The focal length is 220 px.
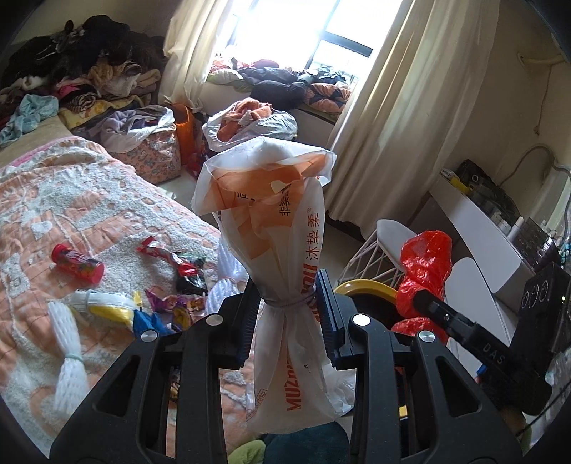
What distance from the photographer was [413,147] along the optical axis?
101.5 cm

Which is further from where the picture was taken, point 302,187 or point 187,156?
point 187,156

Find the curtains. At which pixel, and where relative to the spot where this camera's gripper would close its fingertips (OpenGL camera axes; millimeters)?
(410, 118), offset (709, 648, -849)

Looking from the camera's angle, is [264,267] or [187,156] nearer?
[264,267]

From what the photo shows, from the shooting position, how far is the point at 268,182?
3.30 inches

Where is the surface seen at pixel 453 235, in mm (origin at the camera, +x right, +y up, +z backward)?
(1151, -58, -1181)

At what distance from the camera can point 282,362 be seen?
3.63 inches

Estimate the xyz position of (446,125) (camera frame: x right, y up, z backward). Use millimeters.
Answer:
(903, 573, -886)

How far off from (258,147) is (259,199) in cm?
2.2

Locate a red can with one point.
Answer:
[77,264]

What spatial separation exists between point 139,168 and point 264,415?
1.344m

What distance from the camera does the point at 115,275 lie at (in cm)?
23.4

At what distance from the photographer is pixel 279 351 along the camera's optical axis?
9.4 centimetres

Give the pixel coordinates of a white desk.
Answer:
[478,228]

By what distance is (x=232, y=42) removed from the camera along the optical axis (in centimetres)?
149.1

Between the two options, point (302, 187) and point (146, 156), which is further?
point (146, 156)

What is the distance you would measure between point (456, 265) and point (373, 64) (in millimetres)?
1038

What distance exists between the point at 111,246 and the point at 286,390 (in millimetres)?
317

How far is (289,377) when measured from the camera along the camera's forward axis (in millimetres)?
90

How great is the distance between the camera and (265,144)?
8.6cm
